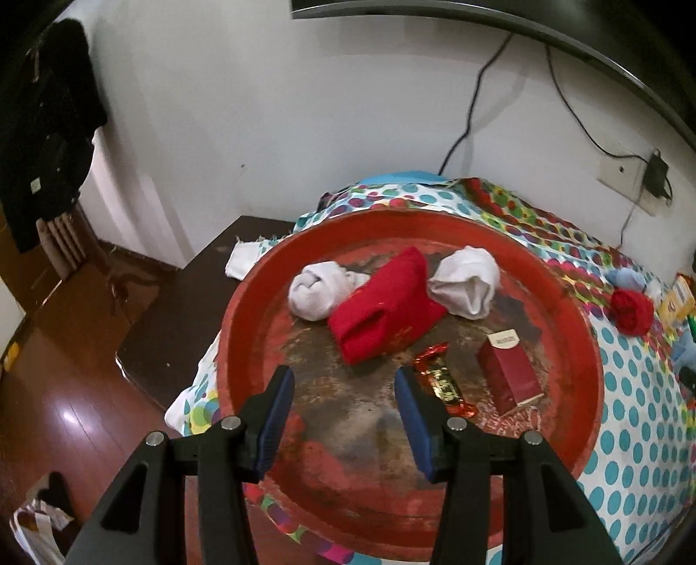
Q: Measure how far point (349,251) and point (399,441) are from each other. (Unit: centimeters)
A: 20.8 centimeters
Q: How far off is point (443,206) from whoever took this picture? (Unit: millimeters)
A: 327 millimeters
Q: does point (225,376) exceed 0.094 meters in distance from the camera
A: Yes
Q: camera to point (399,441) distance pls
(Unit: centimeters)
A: 16.3 centimeters
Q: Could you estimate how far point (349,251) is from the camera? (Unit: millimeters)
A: 300 millimeters
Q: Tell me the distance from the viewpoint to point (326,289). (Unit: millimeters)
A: 219 millimeters
